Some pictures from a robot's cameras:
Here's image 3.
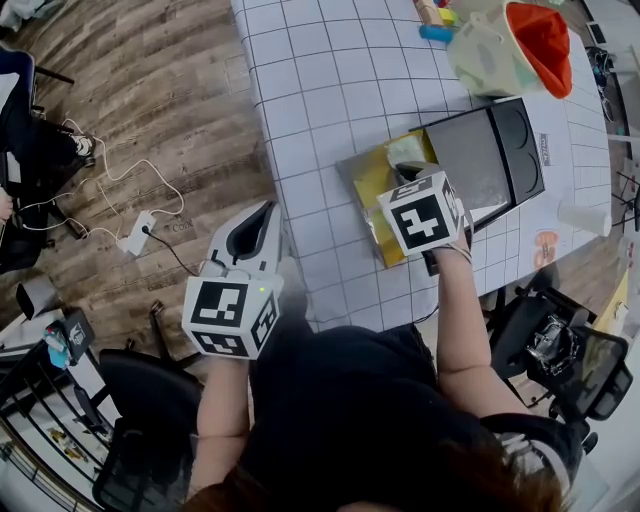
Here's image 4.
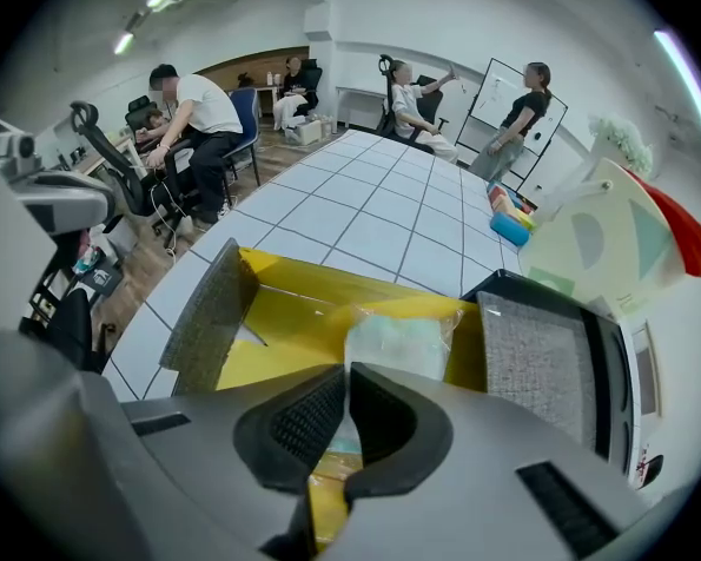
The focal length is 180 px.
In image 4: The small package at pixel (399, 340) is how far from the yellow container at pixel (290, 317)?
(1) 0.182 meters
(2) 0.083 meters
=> (2) 0.083 meters
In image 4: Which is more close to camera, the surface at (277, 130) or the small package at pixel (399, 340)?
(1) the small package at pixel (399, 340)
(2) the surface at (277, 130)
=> (1) the small package at pixel (399, 340)
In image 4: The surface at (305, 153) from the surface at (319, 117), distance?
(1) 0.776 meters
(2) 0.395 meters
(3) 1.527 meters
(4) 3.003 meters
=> (1) 0.776 meters
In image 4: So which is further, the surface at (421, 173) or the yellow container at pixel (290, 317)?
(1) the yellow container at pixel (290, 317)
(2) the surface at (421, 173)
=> (2) the surface at (421, 173)
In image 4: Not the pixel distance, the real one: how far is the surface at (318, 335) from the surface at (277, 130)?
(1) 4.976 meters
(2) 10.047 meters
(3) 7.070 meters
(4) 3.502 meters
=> (4) 3.502 meters
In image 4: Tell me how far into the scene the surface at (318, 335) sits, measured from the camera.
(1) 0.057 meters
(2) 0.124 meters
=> (2) 0.124 meters
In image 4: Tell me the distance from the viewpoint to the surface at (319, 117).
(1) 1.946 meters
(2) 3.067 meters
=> (1) 1.946 meters
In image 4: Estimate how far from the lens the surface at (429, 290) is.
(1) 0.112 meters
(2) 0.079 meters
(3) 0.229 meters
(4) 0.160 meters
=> (4) 0.160 meters
